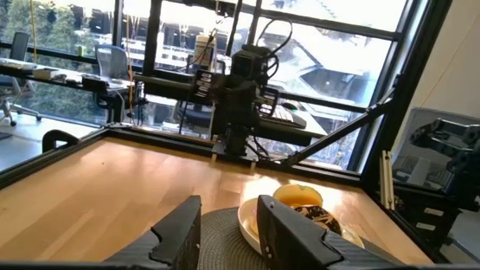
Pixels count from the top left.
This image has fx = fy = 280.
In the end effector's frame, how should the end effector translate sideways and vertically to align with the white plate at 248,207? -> 59mm to the right, then 178mm down
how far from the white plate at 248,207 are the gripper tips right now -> 365mm
